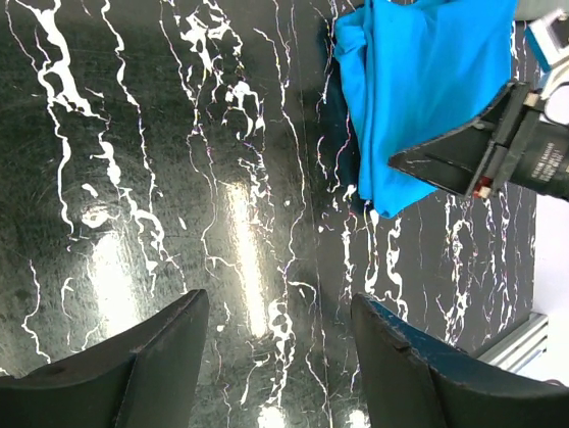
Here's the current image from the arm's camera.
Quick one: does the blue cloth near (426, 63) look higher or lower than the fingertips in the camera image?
higher
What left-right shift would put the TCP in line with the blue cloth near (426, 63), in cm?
right 14.0
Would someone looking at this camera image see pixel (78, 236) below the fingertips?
no
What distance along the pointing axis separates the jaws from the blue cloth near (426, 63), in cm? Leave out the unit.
30.7
